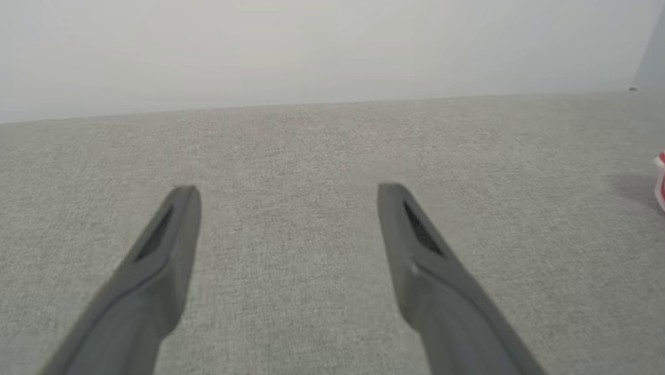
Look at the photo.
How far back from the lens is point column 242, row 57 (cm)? 56.5 cm
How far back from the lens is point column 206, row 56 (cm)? 55.4 cm
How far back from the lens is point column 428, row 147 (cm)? 35.3 cm
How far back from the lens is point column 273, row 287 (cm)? 23.8 cm
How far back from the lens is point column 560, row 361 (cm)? 21.6 cm
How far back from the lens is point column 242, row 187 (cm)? 30.4 cm
